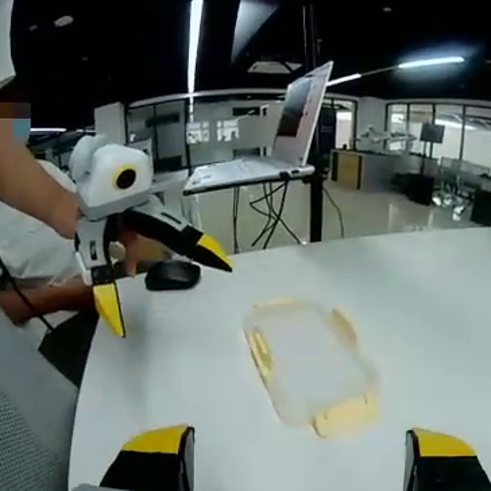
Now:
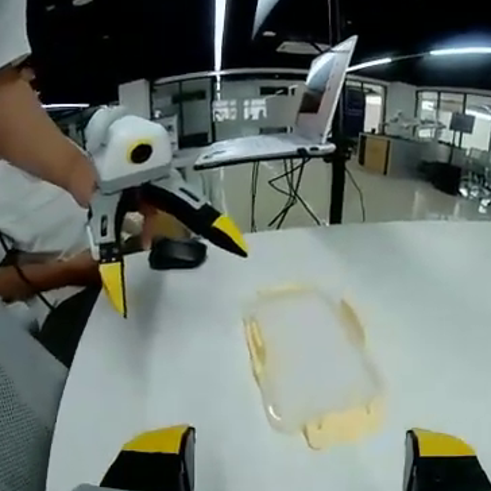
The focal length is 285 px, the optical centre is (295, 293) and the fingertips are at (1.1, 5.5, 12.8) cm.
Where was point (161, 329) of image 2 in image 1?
[162, 346]
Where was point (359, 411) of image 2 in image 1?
[359, 401]
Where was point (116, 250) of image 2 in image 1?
[108, 272]
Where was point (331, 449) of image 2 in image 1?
[337, 437]
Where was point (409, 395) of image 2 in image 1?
[401, 388]
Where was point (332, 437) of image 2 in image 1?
[337, 426]
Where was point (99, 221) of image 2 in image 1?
[87, 247]
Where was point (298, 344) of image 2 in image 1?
[298, 350]
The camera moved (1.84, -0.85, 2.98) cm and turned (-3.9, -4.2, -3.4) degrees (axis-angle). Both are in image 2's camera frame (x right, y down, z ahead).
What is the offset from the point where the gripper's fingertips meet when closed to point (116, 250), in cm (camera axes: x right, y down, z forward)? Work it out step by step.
In image 1: (108, 272)
Lens distortion: too large to triangulate
Estimated depth: about 21.3 cm
Right of the camera: about -15.8 cm
Down from the camera: about -3.8 cm
Offset = (right, down, depth) - fingertips = (-15.8, -3.8, 21.3) - (1.1, 5.5, 12.8) = (-16.9, -9.3, 8.5) cm
Between the fingers? no
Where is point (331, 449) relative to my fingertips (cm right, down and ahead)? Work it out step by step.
In image 1: (337, 437)
Lens distortion: noticeable, but triangulation still works here
With the camera's turn undone = (337, 437) rotated by (3.9, 4.2, 3.4) degrees = (349, 418)
Shift in y = 418 - 449 = -31 px
Pixels from centre = 418 - 293 = 125 px
Depth = (focal length * move down - pixels from centre * move ahead) / shift = (285 * (-0.85) - 125 * 2.98) / (-31) = (-242.25 - 372.5) / (-31) = -614.75 / (-31) = 19.8 cm
Right of the camera: about 2.8 cm
Down from the camera: about 12.2 cm
Offset = (right, down, depth) - fingertips = (2.8, 12.2, 19.8) - (1.1, 5.5, 12.8) = (1.7, 6.7, 7.0) cm
Between the fingers? no
